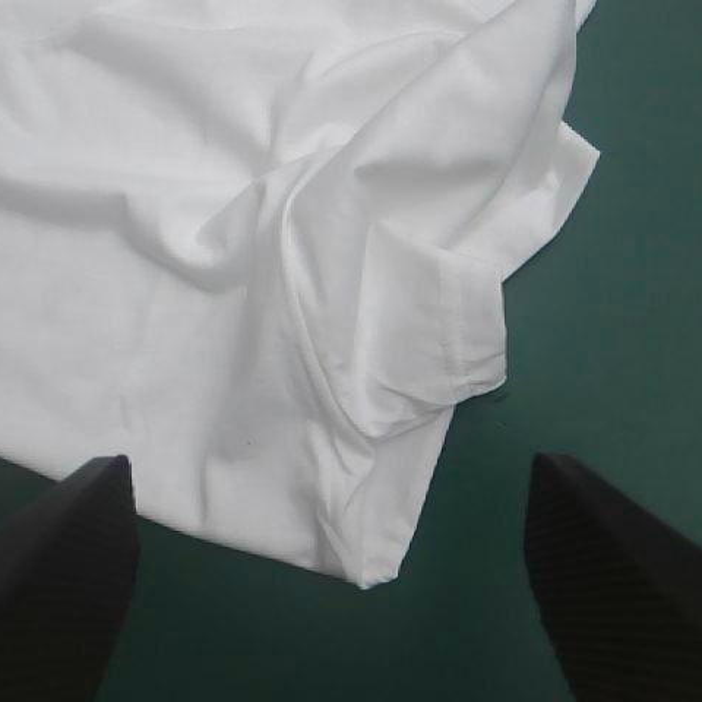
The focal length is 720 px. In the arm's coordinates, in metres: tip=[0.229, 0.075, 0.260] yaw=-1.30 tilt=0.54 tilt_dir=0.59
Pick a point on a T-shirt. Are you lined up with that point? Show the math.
T-shirt: pixel (218, 249)
Where the gripper would land: (398, 460)
Error right in the picture ~ -0.076 m
Error up in the picture ~ 0.089 m
Picture right, in the arm's axes = (cos(yaw), sin(yaw)) = (cos(-1.30), sin(-1.30)) = (0.267, -0.964)
Picture up, in the arm's axes = (-sin(yaw), cos(yaw)) = (0.964, 0.267)
Move = error right * picture right + error up * picture up = -0.076 * (0.267, -0.964) + 0.089 * (0.964, 0.267) = (0.066, 0.097) m
Target = tip + move = (0.229, 0.075) + (0.066, 0.097) = (0.295, 0.172) m
Distance to move = sqrt(0.066**2 + 0.097**2) = 0.117 m
Lined up (within 0.02 m)? 0.117 >= 0.02, so no
